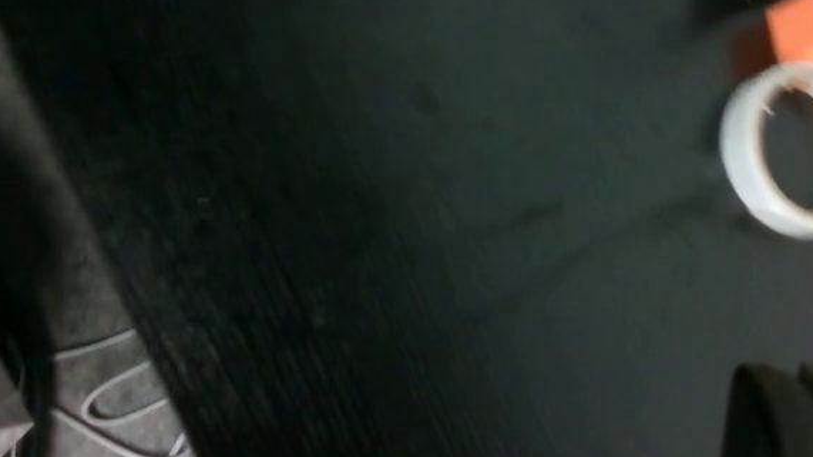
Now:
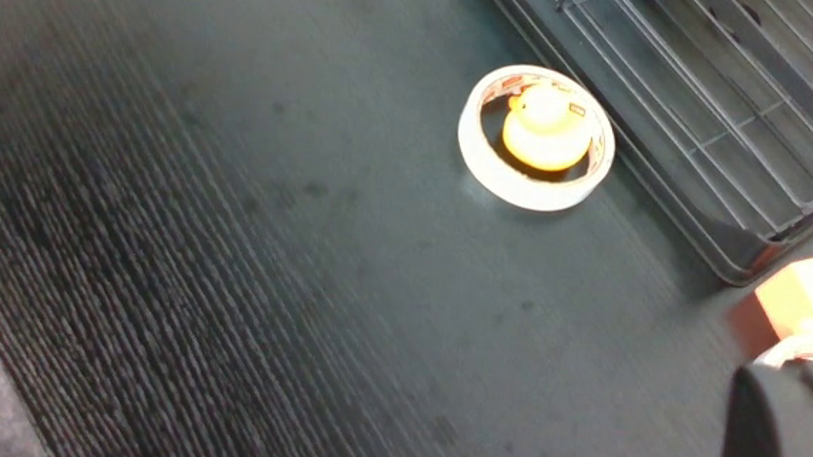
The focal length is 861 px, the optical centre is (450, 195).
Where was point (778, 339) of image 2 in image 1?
[775, 62]
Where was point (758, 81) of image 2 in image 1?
out of view
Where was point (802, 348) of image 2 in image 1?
[796, 75]
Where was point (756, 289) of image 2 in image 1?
[768, 8]
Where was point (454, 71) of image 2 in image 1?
out of view
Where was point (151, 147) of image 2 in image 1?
out of view
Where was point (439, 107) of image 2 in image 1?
out of view
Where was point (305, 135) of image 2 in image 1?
out of view
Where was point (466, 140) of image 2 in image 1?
out of view
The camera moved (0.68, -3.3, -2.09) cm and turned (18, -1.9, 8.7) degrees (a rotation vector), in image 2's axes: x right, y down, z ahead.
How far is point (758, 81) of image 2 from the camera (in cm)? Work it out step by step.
Same point in image 1: out of view, so can't triangulate
Depth by eye ≈ 60.1 cm
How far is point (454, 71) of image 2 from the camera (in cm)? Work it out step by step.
Same point in image 1: out of view, so can't triangulate
Depth by eye ≈ 53.1 cm
